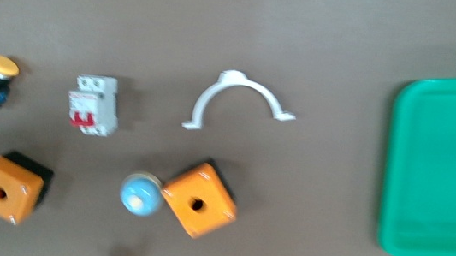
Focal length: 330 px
- Splitting the image down the middle and listing items per half, on which half's list, right or left, does the circuit breaker seen at 94,98 appear?
- left
- Would rotating the camera to the left push the green tray seen at 438,211 further from the centre of view?
- yes
- Which way should the camera pan to push the circuit breaker seen at 94,98 further from the centre of the view, right or left?
- right
